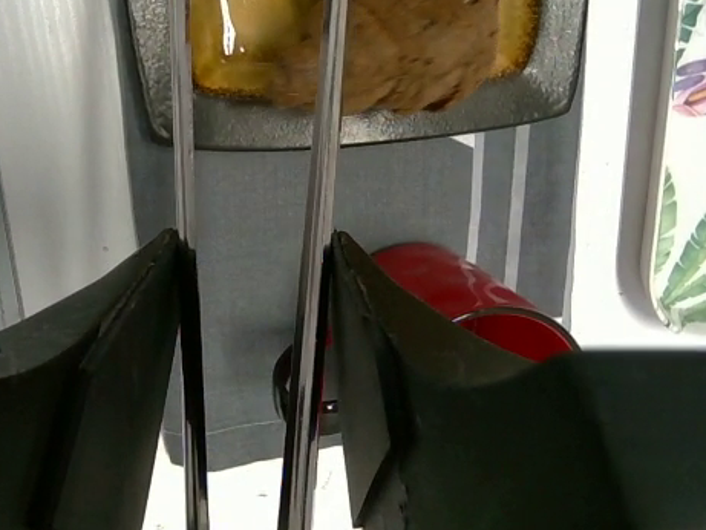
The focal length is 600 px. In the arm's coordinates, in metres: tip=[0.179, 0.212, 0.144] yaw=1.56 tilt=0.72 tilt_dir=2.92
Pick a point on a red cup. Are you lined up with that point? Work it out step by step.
Red cup: at (431, 273)
Spot straight below the gripper: (216, 159)
Gap right in the image ≈ 0.091 m
Gap up in the image ≈ -0.047 m
Image right, in the arm's axes = (cos(yaw), sin(yaw)) = (cos(1.56), sin(1.56)) = (0.011, 1.000)
Image up, in the arm's axes = (-sin(yaw), cos(yaw)) = (-1.000, 0.011)
Move = gap right × image right + gap up × image up = 0.091 × (0.011, 1.000) + (-0.047) × (-1.000, 0.011) = (0.048, 0.090) m
Goal = tip + move = (0.179, 0.212) + (0.048, 0.090) = (0.227, 0.302) m
Distance to move = √(0.048² + 0.090²) = 0.102 m
Lined up (within 0.02 m)? 0.102 ≥ 0.02, so no
